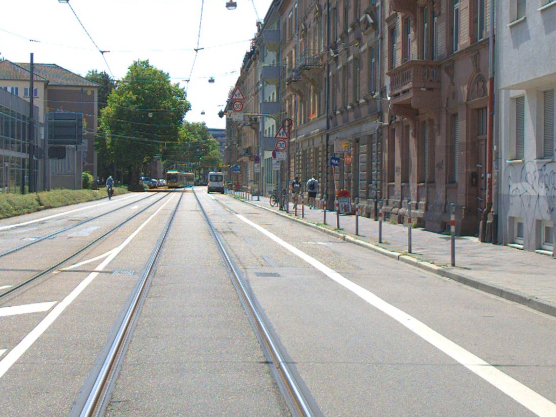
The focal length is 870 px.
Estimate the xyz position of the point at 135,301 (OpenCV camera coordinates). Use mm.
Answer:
(-1808, 1127, 11011)

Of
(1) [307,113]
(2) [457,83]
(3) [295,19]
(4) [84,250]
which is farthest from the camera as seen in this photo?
(3) [295,19]

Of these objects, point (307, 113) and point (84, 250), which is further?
point (307, 113)

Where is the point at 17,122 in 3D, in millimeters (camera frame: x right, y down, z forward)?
(-18841, -5893, 61795)

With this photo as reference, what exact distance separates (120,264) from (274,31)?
56994 millimetres

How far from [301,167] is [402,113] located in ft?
93.8

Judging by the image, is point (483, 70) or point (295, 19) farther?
point (295, 19)

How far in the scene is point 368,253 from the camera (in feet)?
65.2

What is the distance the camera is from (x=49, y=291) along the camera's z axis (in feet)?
38.0

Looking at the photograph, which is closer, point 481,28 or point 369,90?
point 481,28

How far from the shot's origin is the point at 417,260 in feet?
57.5

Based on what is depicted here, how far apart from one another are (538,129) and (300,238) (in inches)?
307

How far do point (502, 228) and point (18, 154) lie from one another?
48.6 metres

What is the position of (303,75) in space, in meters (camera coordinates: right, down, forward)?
(1.47, -7.45, 51.09)

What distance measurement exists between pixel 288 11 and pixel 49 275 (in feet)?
177

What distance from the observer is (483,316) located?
34.5 feet

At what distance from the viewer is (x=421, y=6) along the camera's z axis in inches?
1128

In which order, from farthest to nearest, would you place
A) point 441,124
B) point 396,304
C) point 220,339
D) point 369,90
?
1. point 369,90
2. point 441,124
3. point 396,304
4. point 220,339

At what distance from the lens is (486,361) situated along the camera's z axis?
25.7ft

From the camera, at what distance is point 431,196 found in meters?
27.5

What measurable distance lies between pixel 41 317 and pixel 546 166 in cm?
1252

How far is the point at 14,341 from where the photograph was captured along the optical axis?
8077 millimetres

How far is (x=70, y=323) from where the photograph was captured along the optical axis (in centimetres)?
928
